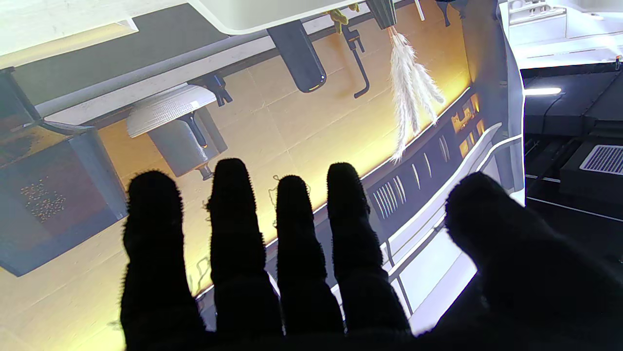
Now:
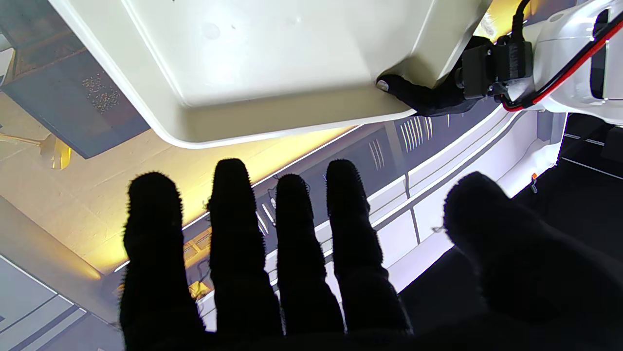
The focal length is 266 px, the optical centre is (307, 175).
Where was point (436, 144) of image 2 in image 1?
[411, 208]
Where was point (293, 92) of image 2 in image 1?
hidden
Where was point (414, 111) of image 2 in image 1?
moved
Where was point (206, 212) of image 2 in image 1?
hidden
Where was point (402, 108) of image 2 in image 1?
moved
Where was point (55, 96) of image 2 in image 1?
out of view
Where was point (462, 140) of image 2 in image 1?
[435, 199]
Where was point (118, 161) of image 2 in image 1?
[58, 274]
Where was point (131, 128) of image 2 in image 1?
[75, 235]
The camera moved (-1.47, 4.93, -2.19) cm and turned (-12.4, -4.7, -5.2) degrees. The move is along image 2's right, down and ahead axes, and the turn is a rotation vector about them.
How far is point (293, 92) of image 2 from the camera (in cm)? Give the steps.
Same point in image 1: hidden, so can't triangulate
Depth ≈ 32.7 cm
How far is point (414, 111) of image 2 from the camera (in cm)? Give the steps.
Same point in image 1: it moved, so can't triangulate
Depth ≈ 33.7 cm
